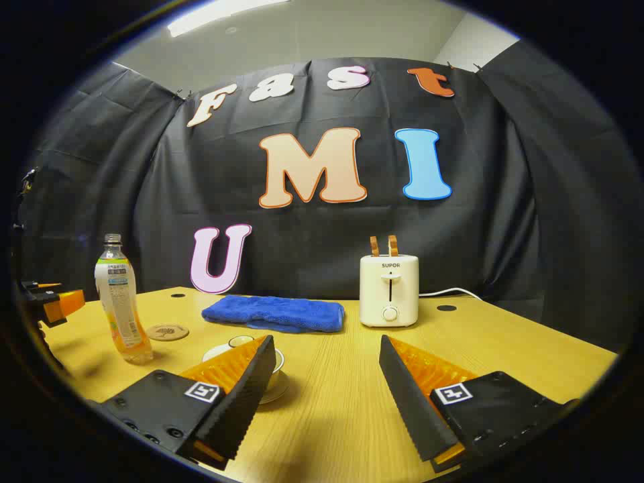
Query: If the round coaster at pixel column 167, row 332 must end up exactly halfway across the photo, which way does it travel, left or right?
Result: right
Query: Which side of the round coaster at pixel column 167, row 332 would you tap to send it toward the middle of the picture, left or right?
Result: left
